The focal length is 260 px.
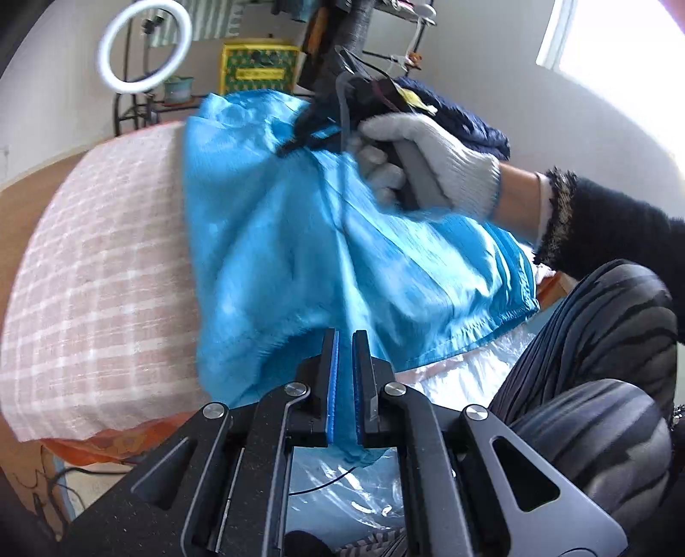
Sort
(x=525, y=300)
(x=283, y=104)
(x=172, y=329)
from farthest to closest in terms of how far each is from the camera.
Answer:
(x=283, y=104)
(x=525, y=300)
(x=172, y=329)

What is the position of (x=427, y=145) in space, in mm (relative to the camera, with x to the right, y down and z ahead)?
(65, -98, 181)

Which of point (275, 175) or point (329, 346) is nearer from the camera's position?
point (329, 346)

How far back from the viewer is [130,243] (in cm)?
23.3

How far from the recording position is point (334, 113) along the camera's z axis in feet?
0.744

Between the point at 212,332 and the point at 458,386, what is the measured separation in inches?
22.46

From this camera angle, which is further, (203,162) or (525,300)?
(203,162)

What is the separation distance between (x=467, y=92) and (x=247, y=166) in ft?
5.152

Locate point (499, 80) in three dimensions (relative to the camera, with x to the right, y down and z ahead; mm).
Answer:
(871, -1075, 988)

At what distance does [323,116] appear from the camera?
0.236 meters

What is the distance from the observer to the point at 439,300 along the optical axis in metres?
0.238

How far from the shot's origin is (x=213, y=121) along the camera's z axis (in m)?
0.435

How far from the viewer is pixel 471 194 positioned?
183mm

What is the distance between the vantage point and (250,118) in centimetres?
46.5

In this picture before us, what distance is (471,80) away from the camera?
114.9cm

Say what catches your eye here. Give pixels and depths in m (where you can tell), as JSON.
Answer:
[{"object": "blue pinstriped garment", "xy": [300, 240], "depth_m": 0.245}, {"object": "checked pink bedspread", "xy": [99, 266]}]

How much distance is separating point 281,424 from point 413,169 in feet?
0.644

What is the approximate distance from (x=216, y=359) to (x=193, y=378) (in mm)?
35
